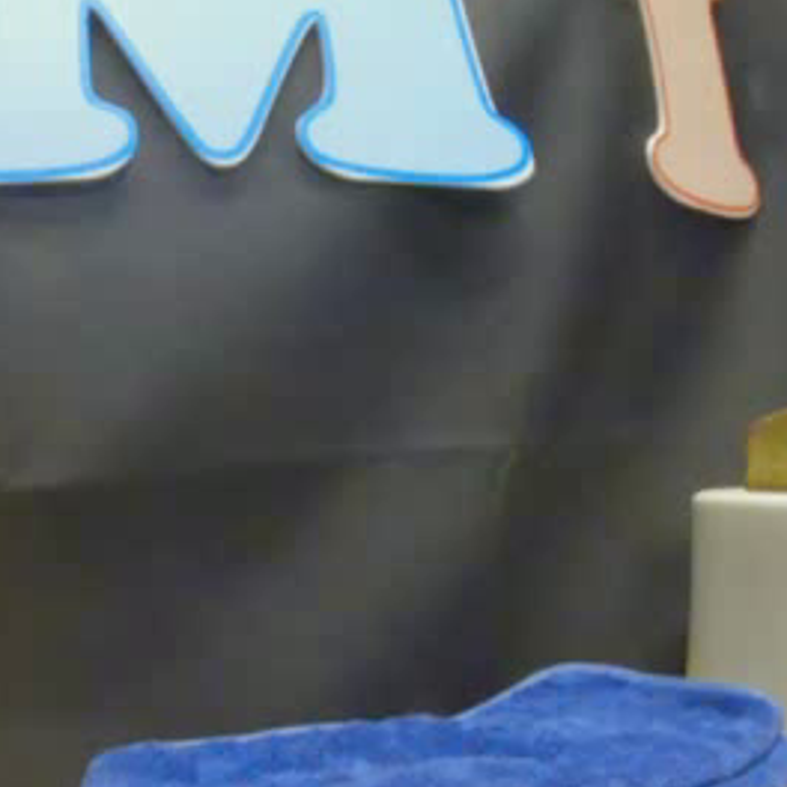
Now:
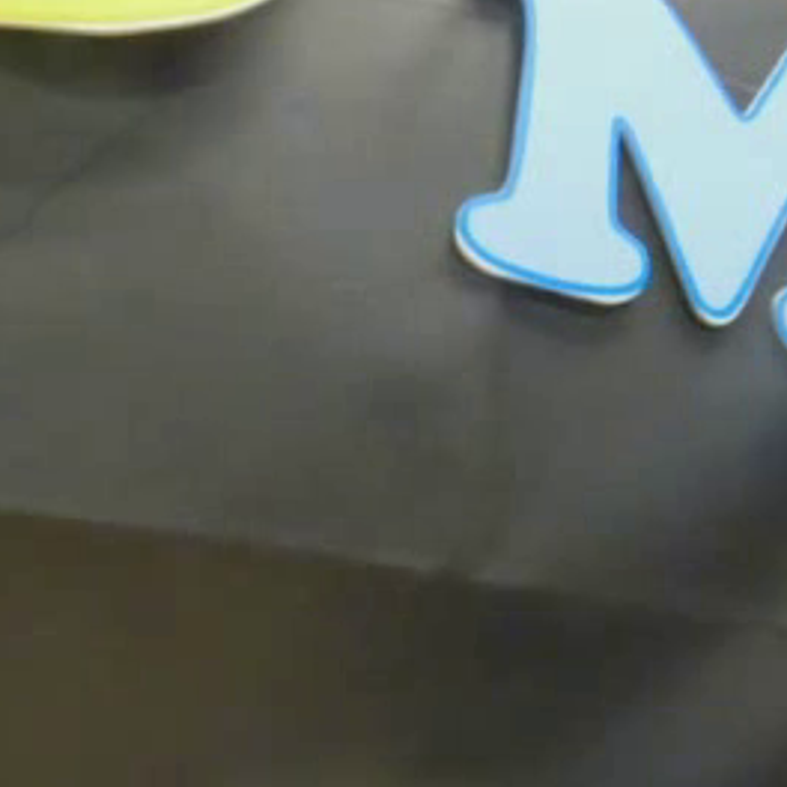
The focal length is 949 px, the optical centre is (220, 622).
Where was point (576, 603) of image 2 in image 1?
[139, 488]
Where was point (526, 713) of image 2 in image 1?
[121, 612]
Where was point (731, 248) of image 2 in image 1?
[234, 87]
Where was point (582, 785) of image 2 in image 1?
[214, 671]
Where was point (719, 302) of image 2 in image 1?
[227, 143]
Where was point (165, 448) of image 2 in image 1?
out of view
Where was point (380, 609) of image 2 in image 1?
out of view
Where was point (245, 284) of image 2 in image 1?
out of view
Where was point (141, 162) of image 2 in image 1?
out of view
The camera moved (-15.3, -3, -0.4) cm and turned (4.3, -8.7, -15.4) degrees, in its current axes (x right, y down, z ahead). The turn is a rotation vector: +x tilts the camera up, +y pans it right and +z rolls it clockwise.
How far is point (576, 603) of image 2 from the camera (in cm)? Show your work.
Same point in image 1: (139, 488)
Lens distortion: too large to triangulate
Depth by eye ≈ 51.7 cm
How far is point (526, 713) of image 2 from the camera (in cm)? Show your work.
Same point in image 1: (121, 612)
Lens distortion: too large to triangulate
Depth by eye ≈ 52.1 cm
